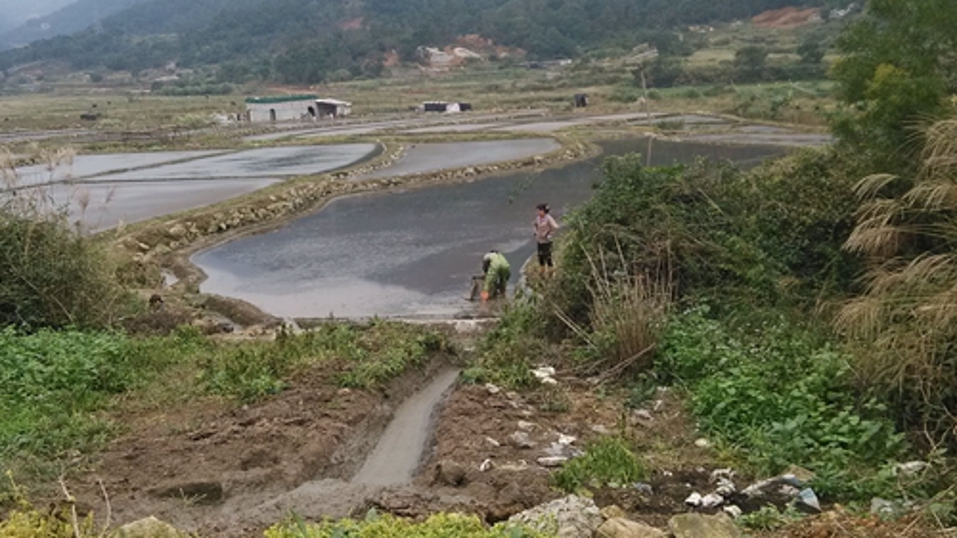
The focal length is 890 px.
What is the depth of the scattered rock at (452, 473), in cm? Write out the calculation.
Edges: (434, 473), (466, 473)
Physical size ≈ 22.9 cm
Size in pixels = 466 - 434 = 32 px
Depth = focal length · physical size / size in pixels = 890 · 22.9 / 32 = 636.9 cm
